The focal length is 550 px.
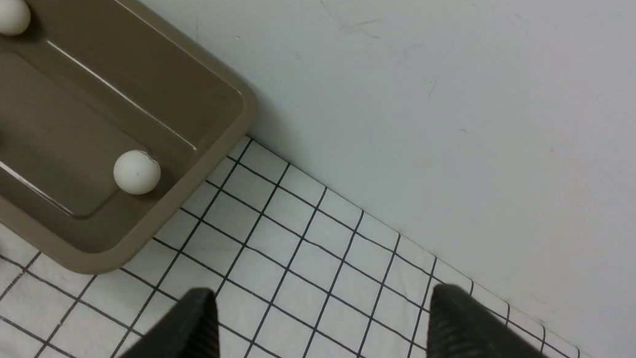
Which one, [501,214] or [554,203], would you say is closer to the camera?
[554,203]

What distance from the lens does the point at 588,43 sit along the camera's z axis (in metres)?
0.384

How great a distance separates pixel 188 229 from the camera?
51.2 cm

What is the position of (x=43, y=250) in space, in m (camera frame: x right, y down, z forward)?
(-0.181, 0.047, 0.365)

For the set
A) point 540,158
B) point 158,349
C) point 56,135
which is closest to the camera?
point 158,349

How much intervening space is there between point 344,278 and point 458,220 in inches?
5.00

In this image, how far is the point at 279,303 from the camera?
50.9 centimetres

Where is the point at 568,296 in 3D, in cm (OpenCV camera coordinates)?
(25.3, 11.9, 56.9)

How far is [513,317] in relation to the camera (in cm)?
60.6

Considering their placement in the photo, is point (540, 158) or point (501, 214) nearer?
point (540, 158)

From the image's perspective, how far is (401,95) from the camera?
478 millimetres

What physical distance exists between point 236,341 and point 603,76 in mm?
352

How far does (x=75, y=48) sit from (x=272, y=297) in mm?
314

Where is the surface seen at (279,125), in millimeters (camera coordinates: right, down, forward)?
(-39, -54, 565)

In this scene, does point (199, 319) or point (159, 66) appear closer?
point (199, 319)

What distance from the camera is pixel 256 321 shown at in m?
0.493

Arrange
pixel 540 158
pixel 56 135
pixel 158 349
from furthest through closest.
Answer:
pixel 56 135
pixel 540 158
pixel 158 349

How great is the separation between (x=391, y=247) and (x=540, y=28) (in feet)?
0.912

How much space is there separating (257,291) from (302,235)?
0.078m

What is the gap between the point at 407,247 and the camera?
598 mm

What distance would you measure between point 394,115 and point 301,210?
144mm

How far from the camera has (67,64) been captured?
55.1 cm

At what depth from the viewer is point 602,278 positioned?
53.1cm
